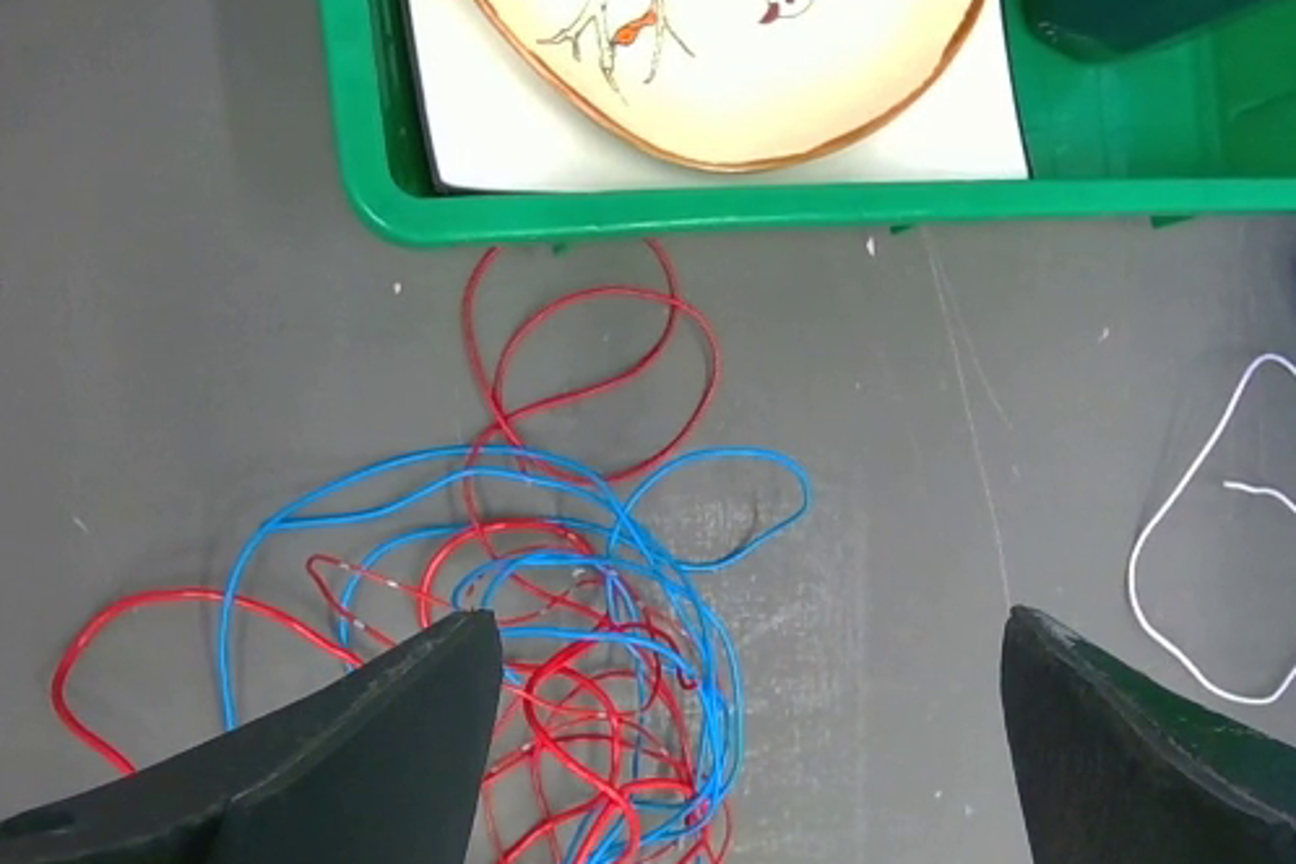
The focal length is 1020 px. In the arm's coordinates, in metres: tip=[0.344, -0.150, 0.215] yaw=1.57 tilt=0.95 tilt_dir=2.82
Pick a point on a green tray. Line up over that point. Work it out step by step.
Green tray: at (1247, 118)
Spot straight below the gripper: (510, 573)
Gap right in the image ≈ 0.297 m
Gap up in the image ≈ 0.183 m
Image right, in the arm's axes = (cos(yaw), sin(yaw)) = (cos(1.57), sin(1.57)) = (0.001, 1.000)
Image up, in the arm's axes = (-sin(yaw), cos(yaw)) = (-1.000, 0.001)
Move = gap right * image right + gap up * image up = 0.297 * (0.001, 1.000) + 0.183 * (-1.000, 0.001) = (-0.183, 0.297) m
New position = tip + move = (0.344, -0.150) + (-0.183, 0.297) = (0.161, 0.147) m
Distance to move = sqrt((-0.183)^2 + 0.297^2) = 0.349 m
Lined up to begin with (within 0.02 m)? 0.349 >= 0.02, so no
